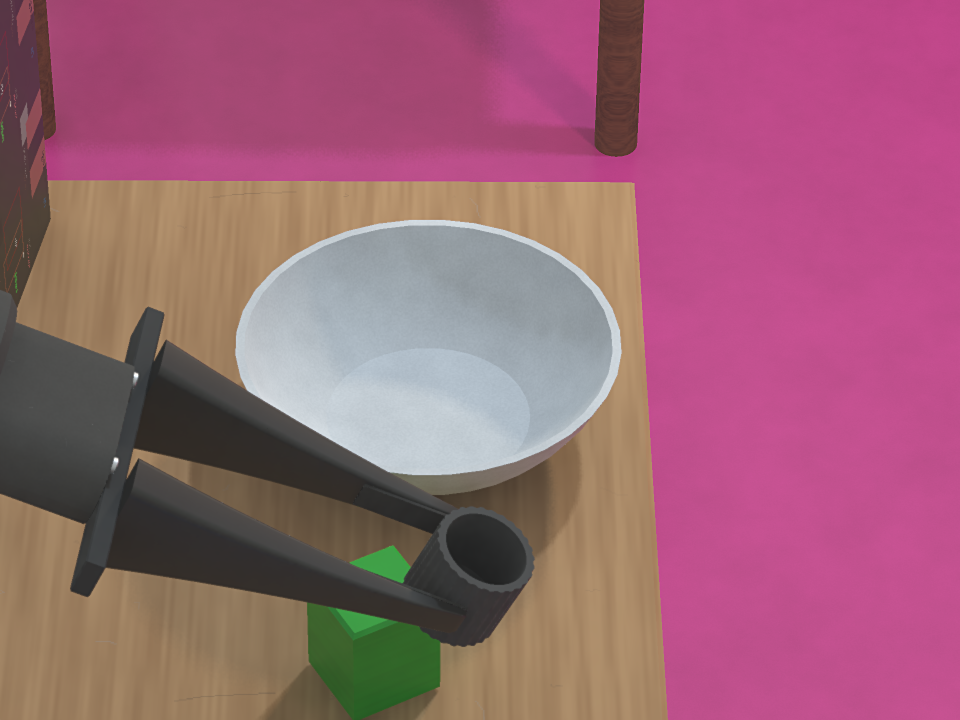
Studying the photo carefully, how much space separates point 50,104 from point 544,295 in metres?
1.178

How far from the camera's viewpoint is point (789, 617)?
7.098 ft

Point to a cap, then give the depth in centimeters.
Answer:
(473, 570), 113.8 centimeters

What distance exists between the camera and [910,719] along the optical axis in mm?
2106

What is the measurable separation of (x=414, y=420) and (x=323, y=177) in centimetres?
114.5

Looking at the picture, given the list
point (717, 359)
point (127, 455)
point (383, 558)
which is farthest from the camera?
point (717, 359)

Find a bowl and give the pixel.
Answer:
(433, 349)

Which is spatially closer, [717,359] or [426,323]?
[426,323]

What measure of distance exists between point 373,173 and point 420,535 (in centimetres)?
118.9

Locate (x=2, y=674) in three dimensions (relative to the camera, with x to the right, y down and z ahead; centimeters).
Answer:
(-15.5, 10.2, 123.4)

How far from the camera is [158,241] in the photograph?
1398mm

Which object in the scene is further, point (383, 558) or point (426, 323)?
point (426, 323)

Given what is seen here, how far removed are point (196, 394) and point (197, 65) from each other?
4.781 feet

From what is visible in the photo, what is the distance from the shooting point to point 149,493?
3.505 feet

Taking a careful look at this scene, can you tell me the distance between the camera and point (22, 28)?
132.9 cm

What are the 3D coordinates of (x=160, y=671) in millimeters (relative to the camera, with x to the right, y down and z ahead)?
(-104, 101, 1236)

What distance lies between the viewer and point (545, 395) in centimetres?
132.5

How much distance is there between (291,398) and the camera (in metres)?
1.314

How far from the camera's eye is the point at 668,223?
7.955ft
